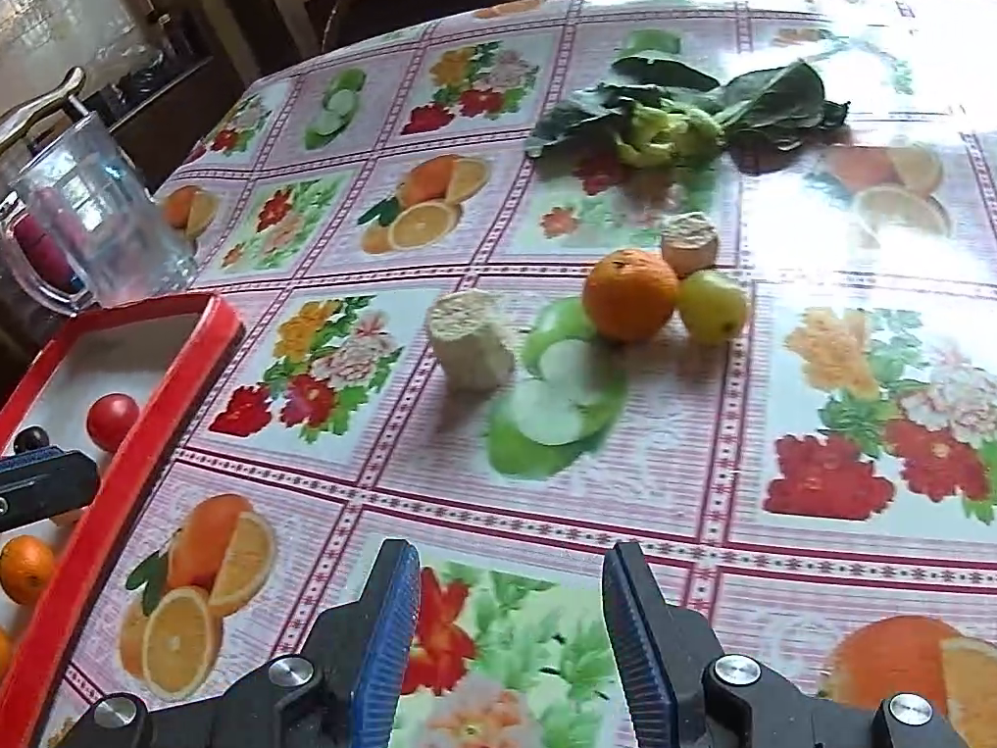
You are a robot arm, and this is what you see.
Is the red tray near 60,383 supposed to come closer to the camera or go farther from the camera to get to the small beige chunk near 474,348? -> closer
Where the red tray near 60,383 currently is, that's where the orange near 632,290 should go; what's the move in the camera's left/right, up/down and forward/back directions? [centimeters] Use signs: + is right and up and forward. -> (-37.4, -2.6, +15.4)
Would the small beige chunk turn out narrow enough for fingers spreading to 4.6 cm? Return a boolean. -> True
